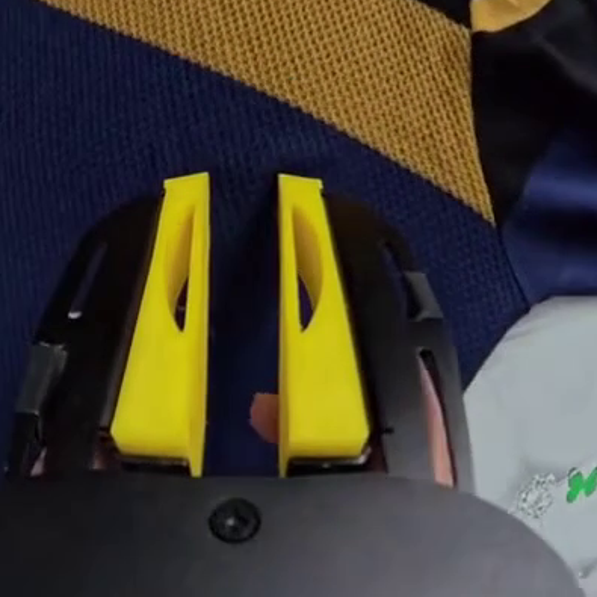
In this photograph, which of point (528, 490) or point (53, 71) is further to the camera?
point (528, 490)

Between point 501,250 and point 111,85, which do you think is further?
point 501,250

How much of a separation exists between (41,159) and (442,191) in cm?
24.1

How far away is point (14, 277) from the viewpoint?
0.694 ft

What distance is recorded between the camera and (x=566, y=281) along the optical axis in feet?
0.927

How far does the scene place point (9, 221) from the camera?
204 mm

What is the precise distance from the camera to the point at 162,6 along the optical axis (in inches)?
8.30

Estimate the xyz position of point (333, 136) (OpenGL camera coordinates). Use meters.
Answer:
(0.022, 0.093, -0.237)

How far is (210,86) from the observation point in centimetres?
21.3

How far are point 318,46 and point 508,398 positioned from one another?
10.68 inches

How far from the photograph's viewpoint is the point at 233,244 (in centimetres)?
22.5

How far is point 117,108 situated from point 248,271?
11.8 centimetres

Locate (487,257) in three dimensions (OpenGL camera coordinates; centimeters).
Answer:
(12.3, 2.1, -26.6)

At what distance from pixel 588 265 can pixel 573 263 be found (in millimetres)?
17

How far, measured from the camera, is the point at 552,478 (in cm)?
31.8

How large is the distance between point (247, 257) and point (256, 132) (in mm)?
70

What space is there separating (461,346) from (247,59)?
8.73 inches

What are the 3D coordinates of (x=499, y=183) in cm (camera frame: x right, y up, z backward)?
(13.4, 6.8, -26.1)

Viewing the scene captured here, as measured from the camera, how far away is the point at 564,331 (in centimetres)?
29.5

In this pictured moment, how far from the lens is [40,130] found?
0.646 ft
